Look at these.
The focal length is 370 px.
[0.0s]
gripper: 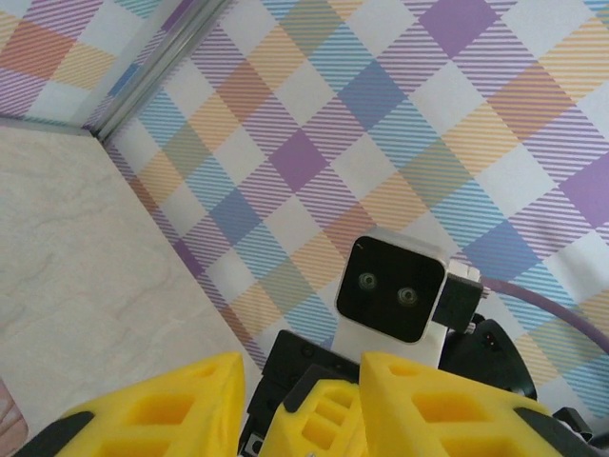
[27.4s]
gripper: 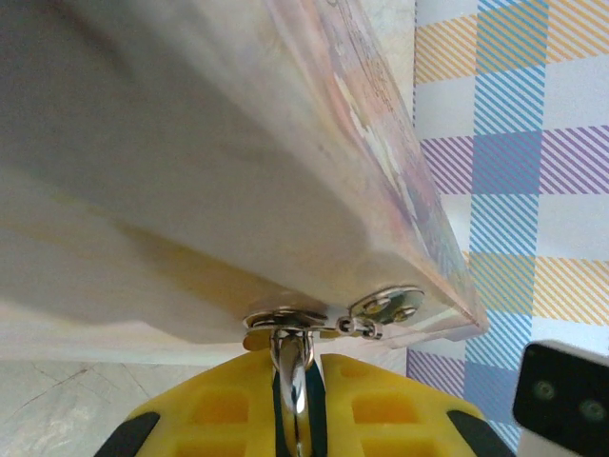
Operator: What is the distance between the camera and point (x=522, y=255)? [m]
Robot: Around 0.538 m
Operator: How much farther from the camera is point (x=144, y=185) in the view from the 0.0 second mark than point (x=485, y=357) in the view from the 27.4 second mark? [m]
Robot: 0.254 m
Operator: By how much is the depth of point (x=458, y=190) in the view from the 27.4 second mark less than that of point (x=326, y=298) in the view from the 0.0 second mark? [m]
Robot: 0.151 m
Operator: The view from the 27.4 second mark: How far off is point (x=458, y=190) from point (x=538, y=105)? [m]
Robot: Around 0.154 m
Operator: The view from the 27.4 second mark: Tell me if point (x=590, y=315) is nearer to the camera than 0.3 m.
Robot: No
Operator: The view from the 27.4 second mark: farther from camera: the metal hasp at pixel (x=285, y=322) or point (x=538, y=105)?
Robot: Point (x=538, y=105)
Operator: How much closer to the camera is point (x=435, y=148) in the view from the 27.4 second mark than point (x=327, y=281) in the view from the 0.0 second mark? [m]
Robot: 0.133 m
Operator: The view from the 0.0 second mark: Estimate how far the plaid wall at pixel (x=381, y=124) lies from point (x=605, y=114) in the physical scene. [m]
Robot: Around 0.333 m
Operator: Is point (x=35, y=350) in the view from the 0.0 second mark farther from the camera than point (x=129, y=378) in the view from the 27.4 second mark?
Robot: Yes
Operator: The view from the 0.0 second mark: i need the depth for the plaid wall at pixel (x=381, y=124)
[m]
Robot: Around 0.658 m
